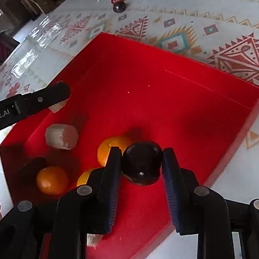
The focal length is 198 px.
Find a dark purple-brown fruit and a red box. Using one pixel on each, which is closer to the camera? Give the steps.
Dark purple-brown fruit: pixel (142, 163), depth ≈ 10.4 cm
Red box: pixel (206, 102), depth ≈ 17.8 cm
Comparison: 10.4 < 17.8
Closer to the camera: dark purple-brown fruit
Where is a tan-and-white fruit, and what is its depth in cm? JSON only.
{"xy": [62, 136], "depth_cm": 19.7}
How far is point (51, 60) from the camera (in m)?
0.38
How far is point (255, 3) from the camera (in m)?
0.23
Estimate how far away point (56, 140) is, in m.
0.20
